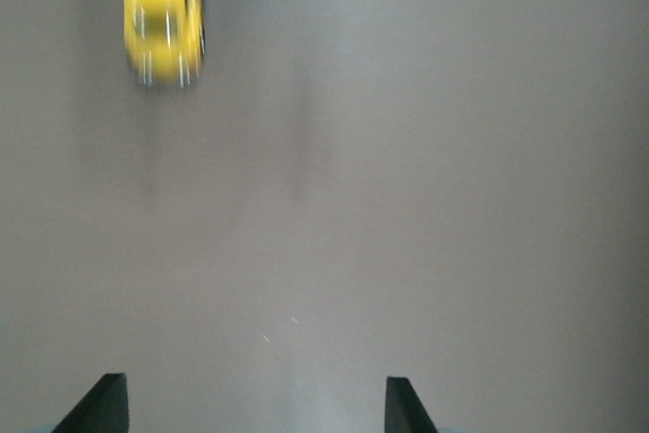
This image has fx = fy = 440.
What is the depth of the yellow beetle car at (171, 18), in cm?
25.4
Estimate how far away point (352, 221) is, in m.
0.290
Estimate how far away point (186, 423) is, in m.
0.300
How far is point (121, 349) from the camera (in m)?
0.292
